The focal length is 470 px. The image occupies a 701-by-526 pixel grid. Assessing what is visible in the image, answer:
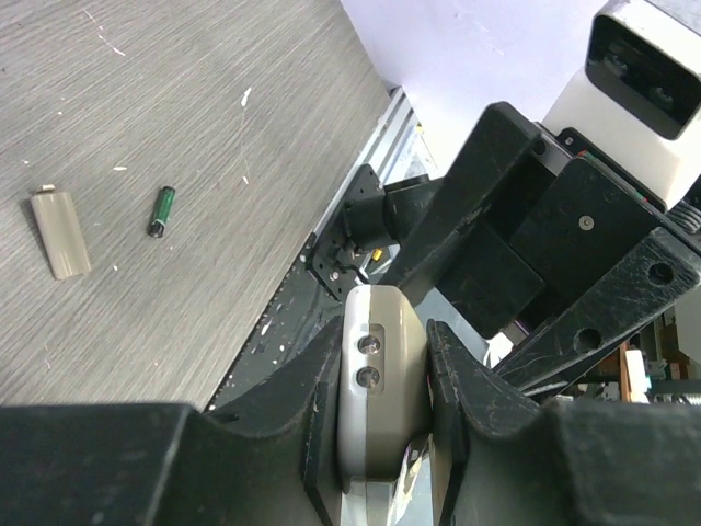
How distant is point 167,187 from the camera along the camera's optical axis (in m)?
0.399

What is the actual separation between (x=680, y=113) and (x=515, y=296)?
0.093m

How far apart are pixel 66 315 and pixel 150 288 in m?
0.063

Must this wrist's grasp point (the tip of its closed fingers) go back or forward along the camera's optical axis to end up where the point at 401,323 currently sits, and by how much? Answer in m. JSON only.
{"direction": "back", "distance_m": 0.039}

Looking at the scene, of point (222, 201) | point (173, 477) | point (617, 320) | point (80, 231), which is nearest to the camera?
point (173, 477)

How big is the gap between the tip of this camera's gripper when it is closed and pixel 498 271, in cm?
7.9

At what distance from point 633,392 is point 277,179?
2.838 meters

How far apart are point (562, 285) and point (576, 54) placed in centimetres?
60.7

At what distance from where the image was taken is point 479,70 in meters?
0.713

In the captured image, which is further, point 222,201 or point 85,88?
point 222,201

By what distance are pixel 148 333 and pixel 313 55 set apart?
40.4 cm

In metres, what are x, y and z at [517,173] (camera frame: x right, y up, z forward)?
(0.067, 0.036, 0.183)

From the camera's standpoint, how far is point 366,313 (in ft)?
0.371

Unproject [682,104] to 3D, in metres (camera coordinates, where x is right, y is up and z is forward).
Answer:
(0.106, 0.051, 0.140)

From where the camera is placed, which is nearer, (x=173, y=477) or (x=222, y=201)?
(x=173, y=477)

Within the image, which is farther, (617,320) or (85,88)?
(85,88)

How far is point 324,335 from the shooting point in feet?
0.382

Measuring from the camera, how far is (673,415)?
0.032 metres

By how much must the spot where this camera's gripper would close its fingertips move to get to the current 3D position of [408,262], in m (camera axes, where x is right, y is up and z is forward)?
(0.012, 0.019, 0.036)

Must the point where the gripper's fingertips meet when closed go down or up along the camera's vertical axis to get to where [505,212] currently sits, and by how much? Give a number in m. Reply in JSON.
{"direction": "up", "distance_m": 0.040}

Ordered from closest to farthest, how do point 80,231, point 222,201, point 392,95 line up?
point 80,231, point 222,201, point 392,95

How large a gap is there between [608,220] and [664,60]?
56 mm

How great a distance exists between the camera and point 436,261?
0.628 ft

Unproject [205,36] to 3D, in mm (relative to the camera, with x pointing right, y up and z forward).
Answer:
(-137, 216, 465)

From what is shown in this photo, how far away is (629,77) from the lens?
0.498ft

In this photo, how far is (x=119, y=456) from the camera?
0.033 m

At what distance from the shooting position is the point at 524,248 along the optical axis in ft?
0.631
